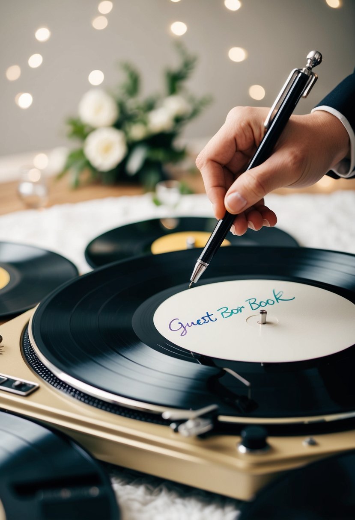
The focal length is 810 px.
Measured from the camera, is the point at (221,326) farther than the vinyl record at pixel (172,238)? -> no
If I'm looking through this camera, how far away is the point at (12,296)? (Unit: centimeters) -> 93.5
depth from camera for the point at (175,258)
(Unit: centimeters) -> 94.3
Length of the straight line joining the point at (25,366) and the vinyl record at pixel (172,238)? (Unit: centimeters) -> 45.0
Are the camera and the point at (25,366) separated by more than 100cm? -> no
